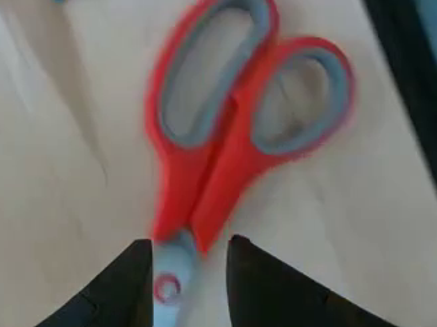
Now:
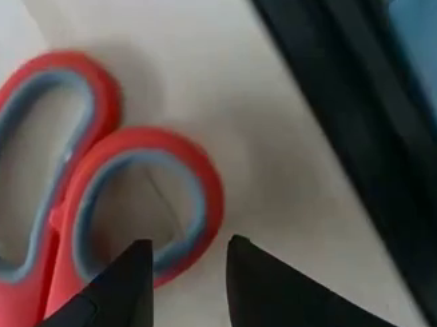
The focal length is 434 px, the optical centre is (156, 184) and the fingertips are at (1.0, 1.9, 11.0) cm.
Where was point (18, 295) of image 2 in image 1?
[189, 160]
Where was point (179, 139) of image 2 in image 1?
[332, 45]
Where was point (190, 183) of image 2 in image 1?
[340, 79]
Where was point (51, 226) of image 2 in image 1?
[222, 108]
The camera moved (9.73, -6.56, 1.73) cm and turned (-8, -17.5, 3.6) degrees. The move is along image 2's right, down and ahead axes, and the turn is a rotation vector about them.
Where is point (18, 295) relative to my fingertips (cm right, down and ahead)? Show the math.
Match in image 1: (189, 160)
Lens distortion: small
Without the rotation = (189, 160) rotated by (8, 17.5, -3.6) degrees = (328, 87)
Parallax in x = 328 − 18 = 310 px
Pixels from centre = 328 − 156 = 172 px
Depth = (focal length × move right − pixels from centre × move ahead) ÷ parallax = (434 × 9.73 − 172 × 1.73) ÷ 310 = (4222.82 − 297.56) ÷ 310 = 3925.26 ÷ 310 = 12.7 cm
Right of the camera = (x − centre x) × depth ÷ focal length = (18 − 156) × 12.7 ÷ 434 = -4.0 cm
Down from the camera = (y − centre y) × depth ÷ focal length = (295 − 184) × 12.7 ÷ 434 = 3.2 cm
From the fingertips = (right, down, depth) − fingertips = (-4.0, 3.2, 12.7) − (1.0, 1.9, 11.0) = (-5.0, 1.3, 1.7) cm
Would the fingertips close on that exact spot? no
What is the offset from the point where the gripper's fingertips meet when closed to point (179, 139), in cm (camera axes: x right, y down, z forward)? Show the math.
Match in image 1: (332, 45)
Lens distortion: small
Without the rotation = (332, 45) rotated by (8, 17.5, -3.6) degrees = (520, -83)
Parallax in x = 520 − 179 = 341 px
Pixels from centre = 520 − 156 = 364 px
Depth = (focal length × move right − pixels from centre × move ahead) ÷ parallax = (434 × 9.73 − 364 × 1.73) ÷ 341 = (4222.82 − 629.72) ÷ 341 = 3593.1 ÷ 341 = 10.5 cm
Right of the camera = (x − centre x) × depth ÷ focal length = (179 − 156) × 10.5 ÷ 434 = 0.6 cm
Down from the camera = (y − centre y) × depth ÷ focal length = (139 − 184) × 10.5 ÷ 434 = -1.1 cm
From the fingertips = (right, down, depth) − fingertips = (0.6, -1.1, 10.5) − (1.0, 1.9, 11.0) = (-0.4, -3.0, -0.5) cm
Would the fingertips close on that exact spot? no
